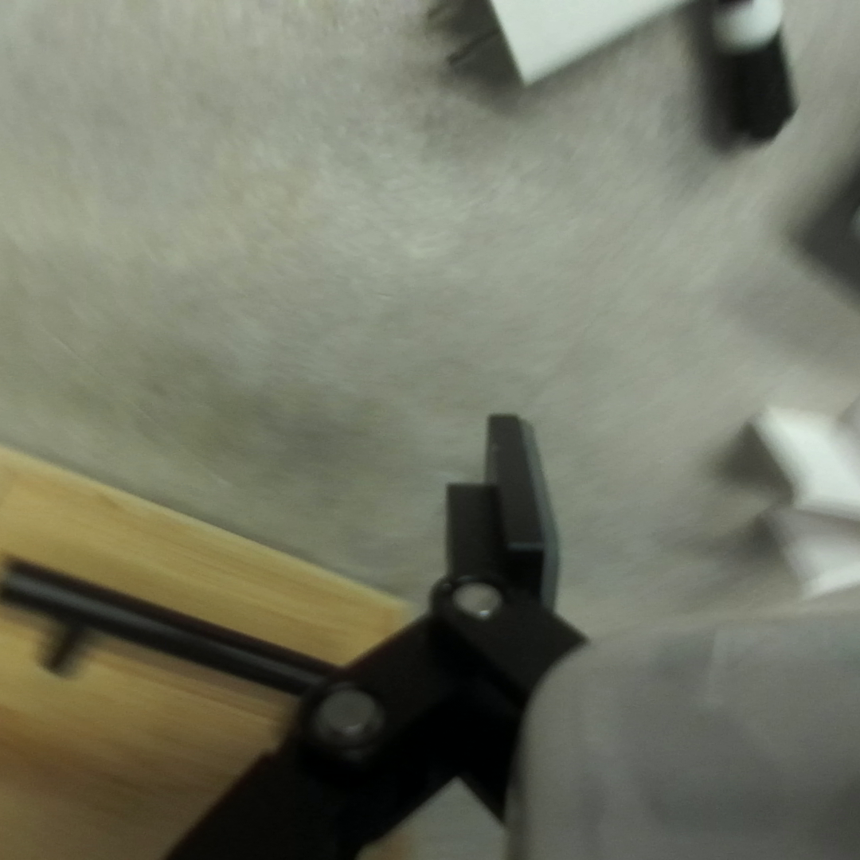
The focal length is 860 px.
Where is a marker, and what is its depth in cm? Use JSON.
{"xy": [763, 84], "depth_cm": 22.9}
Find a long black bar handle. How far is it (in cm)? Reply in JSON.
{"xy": [88, 607], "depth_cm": 22.9}
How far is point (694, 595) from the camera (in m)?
0.365
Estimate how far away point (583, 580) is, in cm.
35.7
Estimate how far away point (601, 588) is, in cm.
35.9
